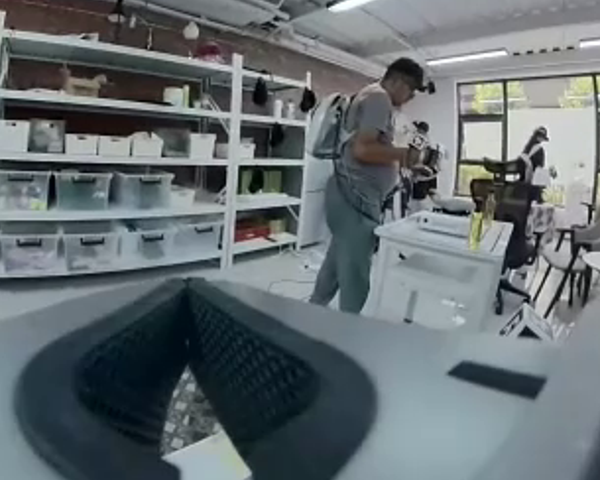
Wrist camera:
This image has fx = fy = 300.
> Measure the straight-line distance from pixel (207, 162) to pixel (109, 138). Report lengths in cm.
86
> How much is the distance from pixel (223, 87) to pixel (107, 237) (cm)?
198
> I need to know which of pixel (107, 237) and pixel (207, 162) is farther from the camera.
pixel (207, 162)
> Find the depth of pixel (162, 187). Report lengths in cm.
205
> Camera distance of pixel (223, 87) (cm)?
277
